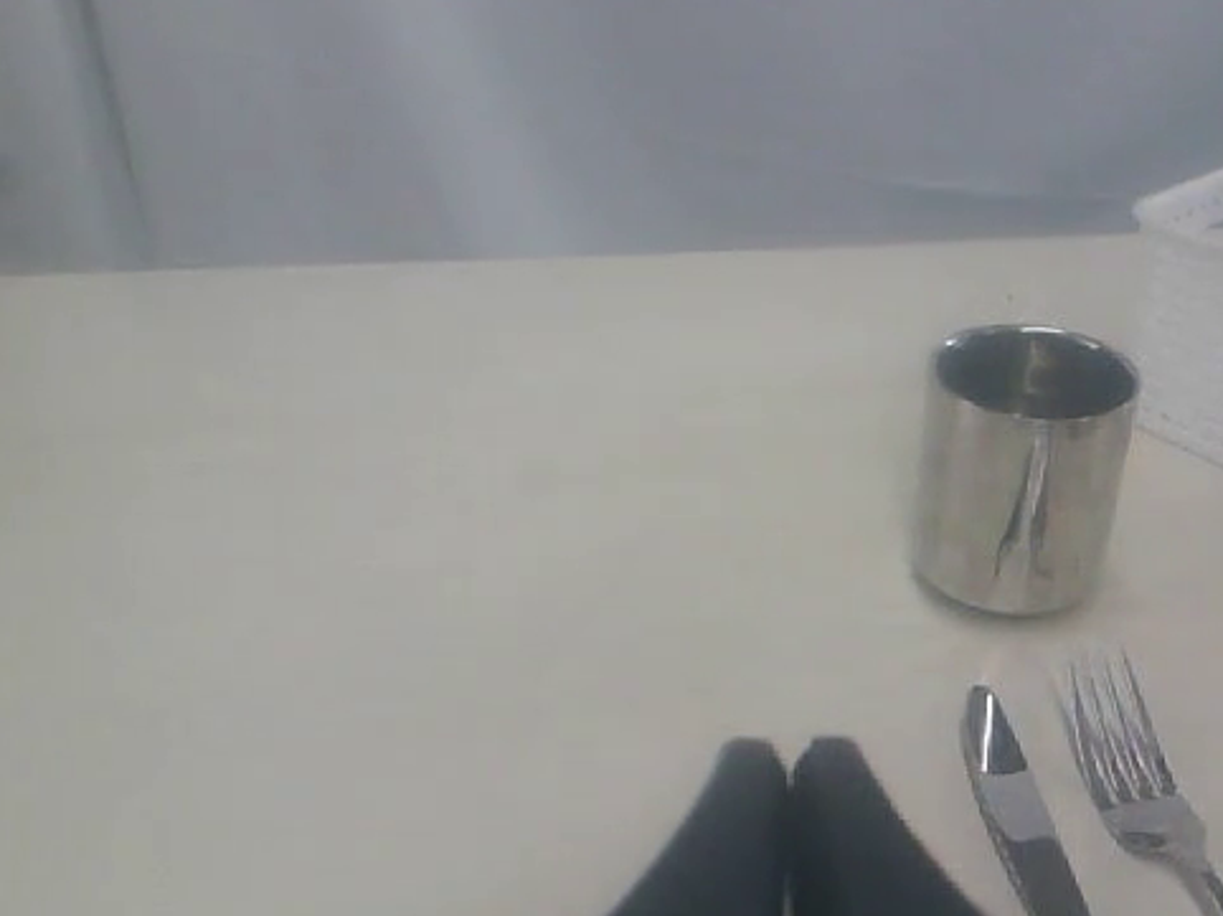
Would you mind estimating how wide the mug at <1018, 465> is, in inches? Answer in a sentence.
A gripper closing on the mug at <1018, 465> needs an opening of about 2.6 in.

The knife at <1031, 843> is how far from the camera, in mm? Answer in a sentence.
The camera sees the knife at <1031, 843> at a depth of 342 mm.

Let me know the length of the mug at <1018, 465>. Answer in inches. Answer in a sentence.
The length of the mug at <1018, 465> is about 4.1 in.

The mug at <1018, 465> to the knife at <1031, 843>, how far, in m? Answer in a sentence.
The straight-line distance between the mug at <1018, 465> and the knife at <1031, 843> is 0.118 m.

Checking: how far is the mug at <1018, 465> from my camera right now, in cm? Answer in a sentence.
The estimated depth of the mug at <1018, 465> from the camera is 39.5 cm.

